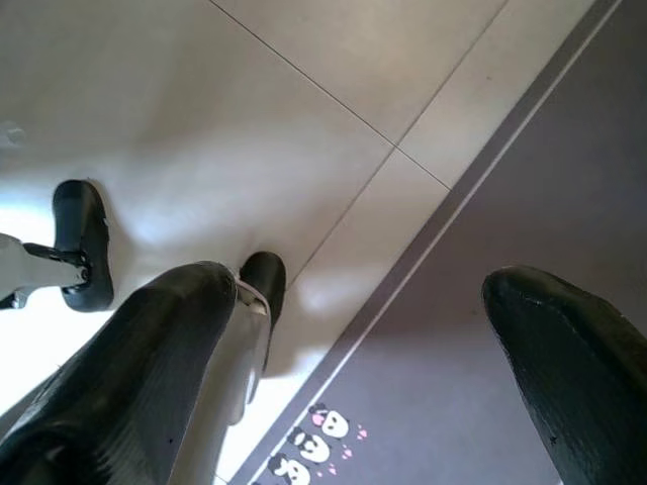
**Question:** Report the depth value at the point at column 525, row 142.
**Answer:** 60.2 centimeters

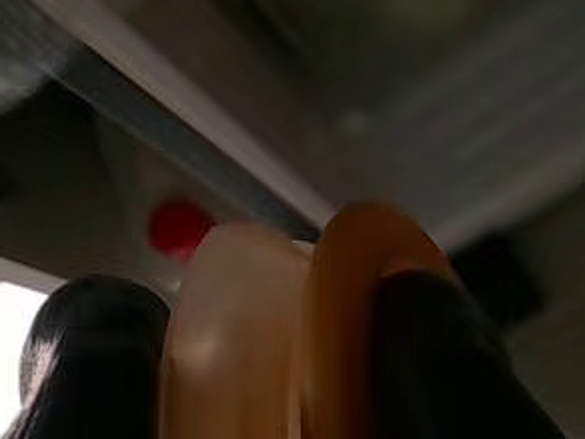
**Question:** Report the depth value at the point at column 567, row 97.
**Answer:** 65.1 centimeters

